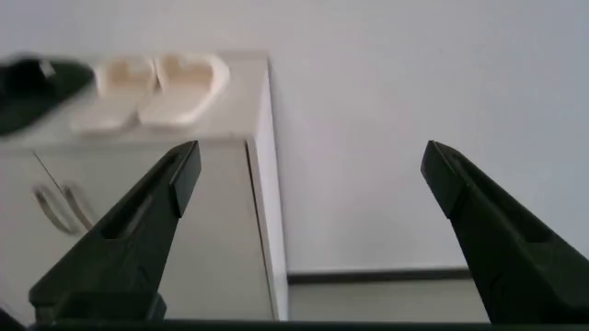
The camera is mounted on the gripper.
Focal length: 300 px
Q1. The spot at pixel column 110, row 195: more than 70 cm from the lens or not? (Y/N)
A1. N.

